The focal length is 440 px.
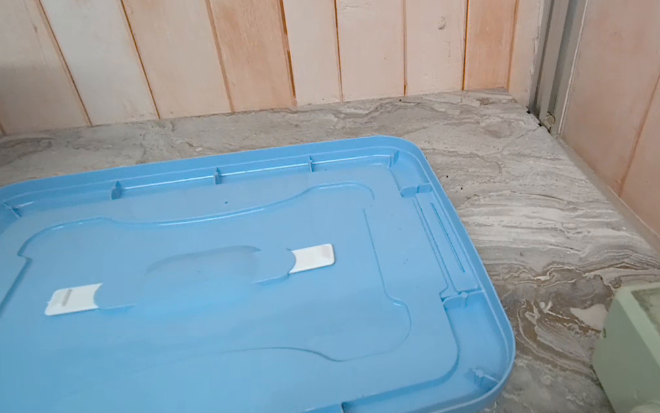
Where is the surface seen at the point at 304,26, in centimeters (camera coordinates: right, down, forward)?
(-2.1, -16.6, 45.3)

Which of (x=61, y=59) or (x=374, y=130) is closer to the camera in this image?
(x=374, y=130)

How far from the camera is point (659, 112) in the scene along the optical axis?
331 mm

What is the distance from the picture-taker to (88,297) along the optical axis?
292 mm

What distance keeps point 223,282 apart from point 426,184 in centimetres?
15.5

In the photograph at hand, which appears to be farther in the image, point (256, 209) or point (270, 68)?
point (270, 68)

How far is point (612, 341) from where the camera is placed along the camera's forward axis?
0.607 feet

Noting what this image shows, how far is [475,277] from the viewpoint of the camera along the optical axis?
0.832ft

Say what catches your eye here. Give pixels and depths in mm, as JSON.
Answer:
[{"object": "flat blue plastic lid", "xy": [151, 342], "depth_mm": 259}]

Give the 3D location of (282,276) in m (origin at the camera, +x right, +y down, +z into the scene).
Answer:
(-0.027, 0.041, 0.284)

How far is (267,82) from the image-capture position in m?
0.481

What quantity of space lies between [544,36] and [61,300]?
0.469 meters

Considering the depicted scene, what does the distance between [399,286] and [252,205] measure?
0.447 ft

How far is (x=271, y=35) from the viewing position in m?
0.458

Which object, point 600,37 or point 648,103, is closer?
point 648,103

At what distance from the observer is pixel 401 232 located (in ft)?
0.987

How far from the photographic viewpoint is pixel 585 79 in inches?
16.71

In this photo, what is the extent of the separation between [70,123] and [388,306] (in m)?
0.395
